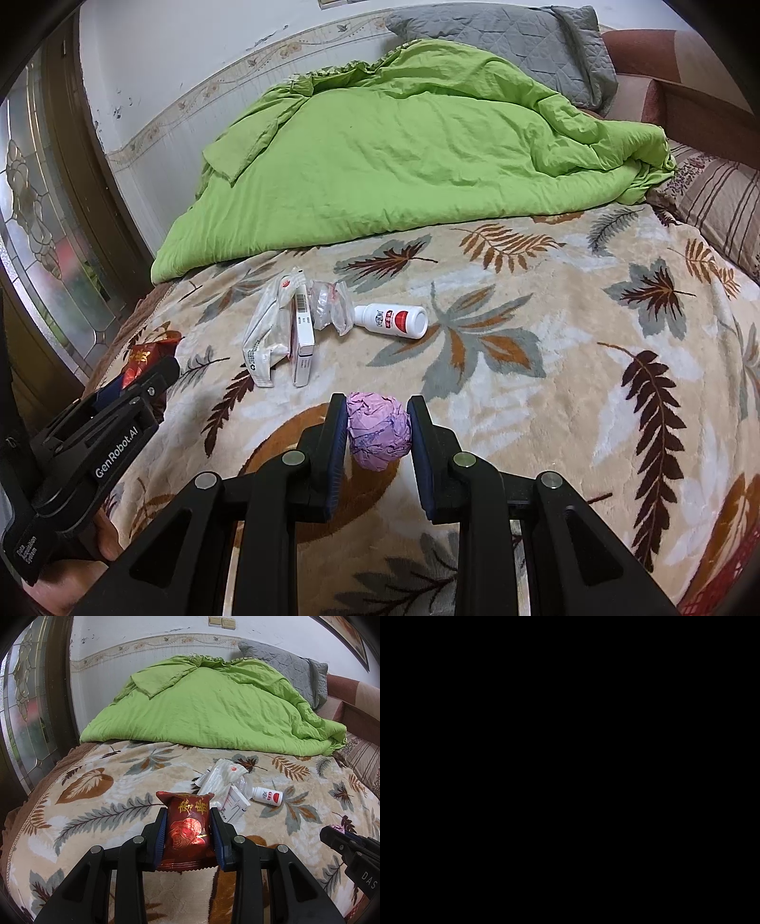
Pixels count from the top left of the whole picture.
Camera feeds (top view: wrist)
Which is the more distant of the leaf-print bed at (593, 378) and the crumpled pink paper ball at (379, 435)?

the leaf-print bed

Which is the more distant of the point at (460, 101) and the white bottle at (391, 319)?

the point at (460, 101)

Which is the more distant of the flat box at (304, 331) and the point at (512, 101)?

the point at (512, 101)

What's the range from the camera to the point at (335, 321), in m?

about 0.285 m

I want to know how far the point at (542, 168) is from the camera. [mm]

about 463 mm

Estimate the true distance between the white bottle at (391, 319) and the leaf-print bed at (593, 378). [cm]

about 18.7 cm

